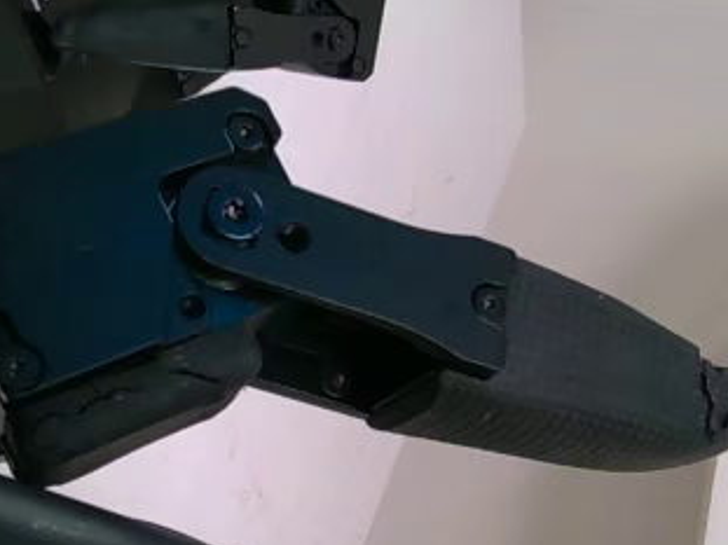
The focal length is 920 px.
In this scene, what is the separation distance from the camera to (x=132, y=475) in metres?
0.397

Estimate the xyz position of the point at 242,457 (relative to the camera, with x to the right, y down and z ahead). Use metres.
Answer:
(-0.067, 0.101, 0.495)

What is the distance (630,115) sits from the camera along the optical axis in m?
1.330

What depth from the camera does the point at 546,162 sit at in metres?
1.286

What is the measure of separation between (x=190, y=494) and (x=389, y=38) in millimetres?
320

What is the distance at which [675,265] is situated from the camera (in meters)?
1.145

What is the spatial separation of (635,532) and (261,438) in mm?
516

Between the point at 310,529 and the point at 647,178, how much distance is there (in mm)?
816

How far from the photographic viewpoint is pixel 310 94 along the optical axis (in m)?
0.510

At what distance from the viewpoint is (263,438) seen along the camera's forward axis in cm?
51.4

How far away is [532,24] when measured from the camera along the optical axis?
149.0cm

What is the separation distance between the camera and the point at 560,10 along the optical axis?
59.08 inches

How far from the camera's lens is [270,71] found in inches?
18.38

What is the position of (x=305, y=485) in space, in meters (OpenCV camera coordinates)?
(-0.038, 0.137, 0.580)

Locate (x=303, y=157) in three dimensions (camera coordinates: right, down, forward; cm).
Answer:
(-3.4, -6.1, 51.2)
